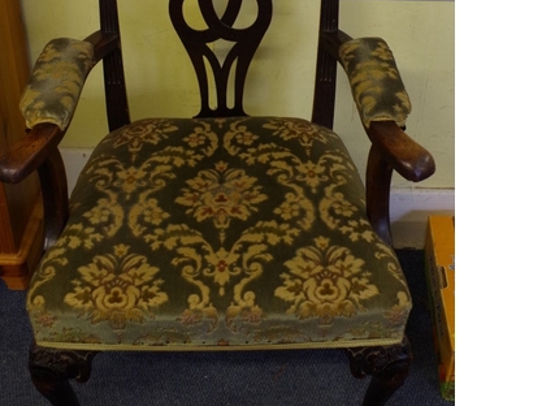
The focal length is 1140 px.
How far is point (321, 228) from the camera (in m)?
1.943
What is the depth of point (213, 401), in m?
2.309
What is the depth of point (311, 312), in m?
1.859
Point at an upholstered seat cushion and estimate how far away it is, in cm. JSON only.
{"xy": [217, 245], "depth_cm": 192.2}
